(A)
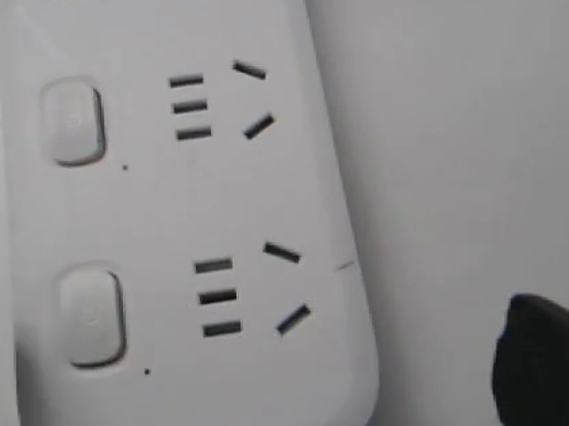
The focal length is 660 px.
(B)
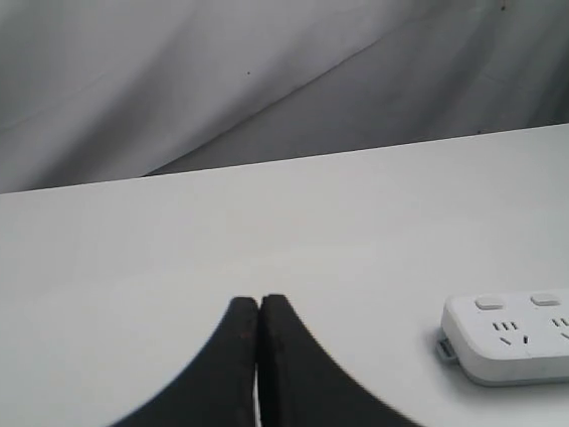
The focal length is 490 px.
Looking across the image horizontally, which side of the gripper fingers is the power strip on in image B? Right
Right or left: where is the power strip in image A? Left
